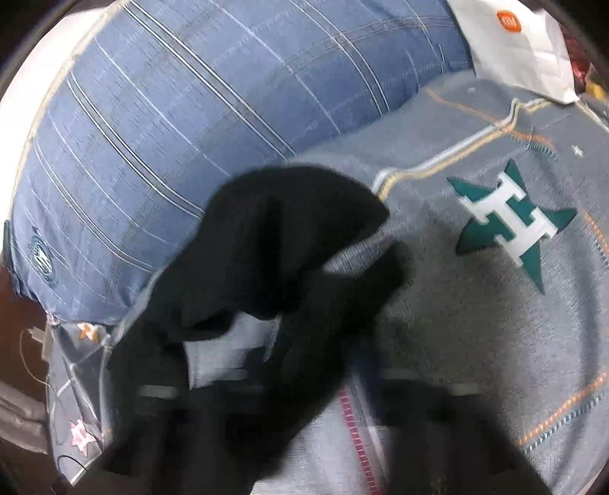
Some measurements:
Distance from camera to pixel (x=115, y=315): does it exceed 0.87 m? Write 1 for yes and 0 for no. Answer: 0
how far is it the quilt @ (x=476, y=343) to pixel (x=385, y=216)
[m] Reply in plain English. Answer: Going straight from the quilt @ (x=476, y=343) to pixel (x=385, y=216) covers 0.100 m.
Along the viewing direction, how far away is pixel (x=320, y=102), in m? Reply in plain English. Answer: Pixel (x=320, y=102) appears at a camera distance of 0.239 m.
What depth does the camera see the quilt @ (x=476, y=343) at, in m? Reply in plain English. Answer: Measured from the camera, the quilt @ (x=476, y=343) is 0.093 m away.
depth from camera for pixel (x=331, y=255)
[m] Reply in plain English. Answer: The camera is separated from pixel (x=331, y=255) by 0.155 m.
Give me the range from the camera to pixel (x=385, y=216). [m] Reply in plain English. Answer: The depth of pixel (x=385, y=216) is 0.151 m.
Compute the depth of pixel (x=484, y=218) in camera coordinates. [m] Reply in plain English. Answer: Pixel (x=484, y=218) appears at a camera distance of 0.110 m.
